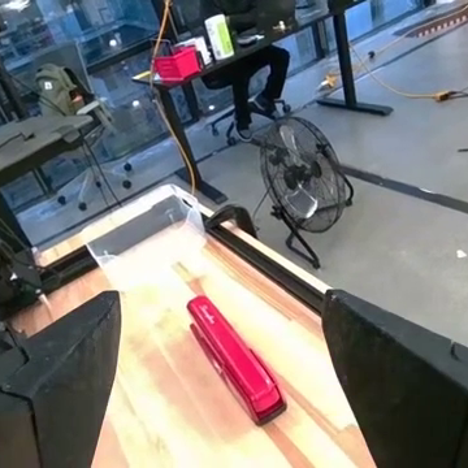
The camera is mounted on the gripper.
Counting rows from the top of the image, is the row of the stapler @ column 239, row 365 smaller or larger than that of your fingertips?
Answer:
Larger.
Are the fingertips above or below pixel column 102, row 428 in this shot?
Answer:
Above.
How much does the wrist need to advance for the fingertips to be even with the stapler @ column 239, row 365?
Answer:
267 millimetres.
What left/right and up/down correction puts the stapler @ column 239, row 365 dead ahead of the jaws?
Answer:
43 millimetres right / 227 millimetres down.
